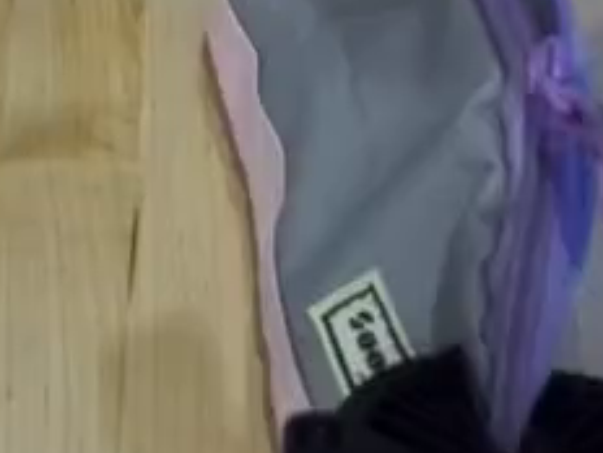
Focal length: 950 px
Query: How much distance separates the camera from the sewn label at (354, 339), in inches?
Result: Somewhere near 8.1 inches.
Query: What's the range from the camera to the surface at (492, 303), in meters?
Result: Maybe 0.189 meters.
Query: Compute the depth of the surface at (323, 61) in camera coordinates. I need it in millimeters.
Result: Its depth is about 228 millimeters.
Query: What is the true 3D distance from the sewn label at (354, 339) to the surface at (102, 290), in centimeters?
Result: Somewhere around 11.1 centimeters.
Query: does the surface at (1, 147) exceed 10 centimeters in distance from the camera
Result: yes
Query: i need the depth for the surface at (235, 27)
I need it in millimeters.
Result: The camera is 252 millimeters from the surface at (235, 27).
